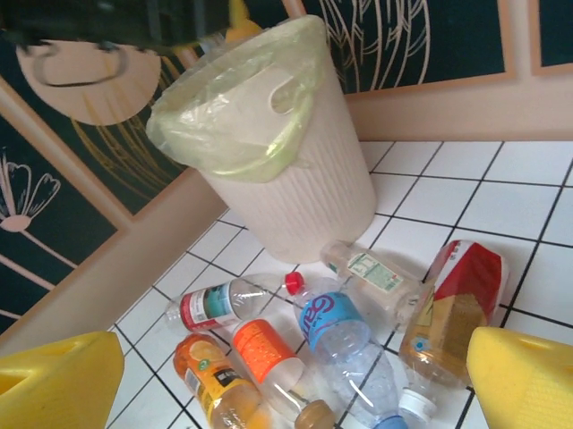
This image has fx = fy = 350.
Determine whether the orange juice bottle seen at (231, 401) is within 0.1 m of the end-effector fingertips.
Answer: no
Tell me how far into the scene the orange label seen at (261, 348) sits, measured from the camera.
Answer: 0.412 m
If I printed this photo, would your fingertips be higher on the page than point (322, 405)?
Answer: yes
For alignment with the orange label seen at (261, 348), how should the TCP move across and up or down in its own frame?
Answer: 0.031 m left and 0.247 m down
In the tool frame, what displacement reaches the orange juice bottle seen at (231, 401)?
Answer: 0.063 m left, 0.282 m down and 0.188 m forward
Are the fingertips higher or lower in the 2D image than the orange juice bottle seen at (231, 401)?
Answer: higher
